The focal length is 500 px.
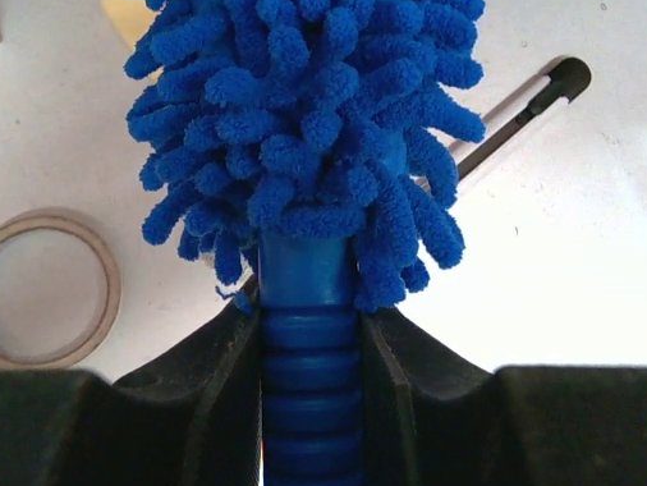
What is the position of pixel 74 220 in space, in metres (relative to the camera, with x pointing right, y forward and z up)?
(-0.153, 0.306, 0.014)

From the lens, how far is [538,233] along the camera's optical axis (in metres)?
0.349

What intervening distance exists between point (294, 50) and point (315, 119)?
0.015 metres

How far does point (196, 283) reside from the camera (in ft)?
1.027

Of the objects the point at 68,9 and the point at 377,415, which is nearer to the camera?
the point at 377,415

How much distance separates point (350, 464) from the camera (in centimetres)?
11.7

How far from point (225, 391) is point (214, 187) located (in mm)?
57

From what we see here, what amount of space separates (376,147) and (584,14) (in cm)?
36.5

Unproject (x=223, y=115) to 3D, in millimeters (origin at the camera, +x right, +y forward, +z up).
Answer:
(-22, 109, 28)

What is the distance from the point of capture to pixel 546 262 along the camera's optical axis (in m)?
0.347

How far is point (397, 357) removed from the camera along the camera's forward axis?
8.7cm

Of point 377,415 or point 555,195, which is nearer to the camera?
point 377,415

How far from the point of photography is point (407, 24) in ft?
0.348

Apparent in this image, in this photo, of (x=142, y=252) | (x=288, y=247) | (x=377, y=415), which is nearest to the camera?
(x=377, y=415)

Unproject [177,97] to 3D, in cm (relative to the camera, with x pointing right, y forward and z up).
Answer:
(-3.4, 11.5, 3.4)

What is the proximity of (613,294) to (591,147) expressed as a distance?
0.106m

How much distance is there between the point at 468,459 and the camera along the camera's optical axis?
5.2cm

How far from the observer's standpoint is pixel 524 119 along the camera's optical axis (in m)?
0.347

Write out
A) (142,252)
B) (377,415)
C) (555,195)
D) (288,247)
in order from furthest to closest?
(555,195)
(142,252)
(288,247)
(377,415)

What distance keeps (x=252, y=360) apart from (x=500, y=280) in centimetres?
27.6

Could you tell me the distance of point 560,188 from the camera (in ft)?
1.167

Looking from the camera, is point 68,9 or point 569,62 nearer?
point 68,9

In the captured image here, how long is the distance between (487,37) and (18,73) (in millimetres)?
323
